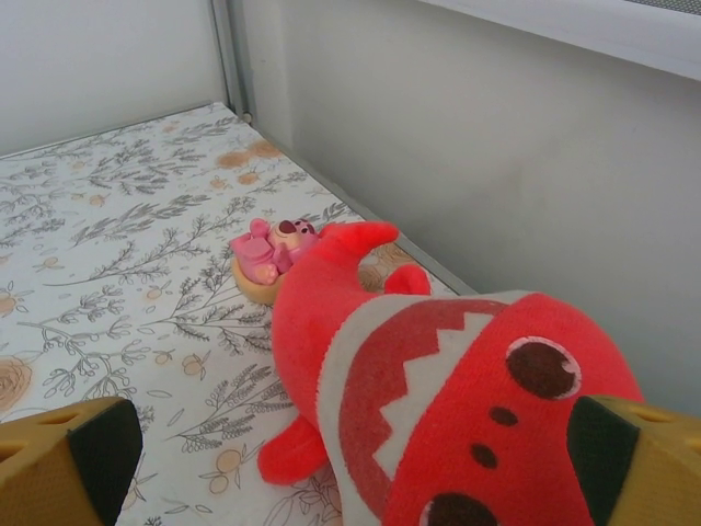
Tell me how much farther the gripper must advance to line up with the red shark plush. Answer in meters. Reply in plain English.
Answer: The gripper's remaining advance to be level with the red shark plush is 0.037m.
How far left/right must the TCP travel to sit in line with the red shark plush? Answer in meters. Reply in plain English.
Answer: For the fingers to line up with the red shark plush, the hand should shift 0.026m to the right.
